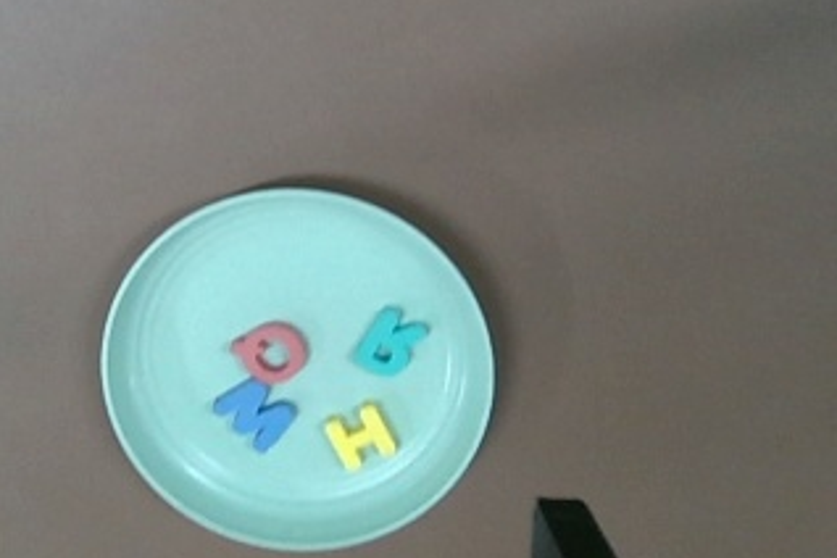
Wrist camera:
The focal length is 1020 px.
The distance between the camera and the mint green plate comes out to 52.6 cm.
The mint green plate is roughly 20.2 cm across.
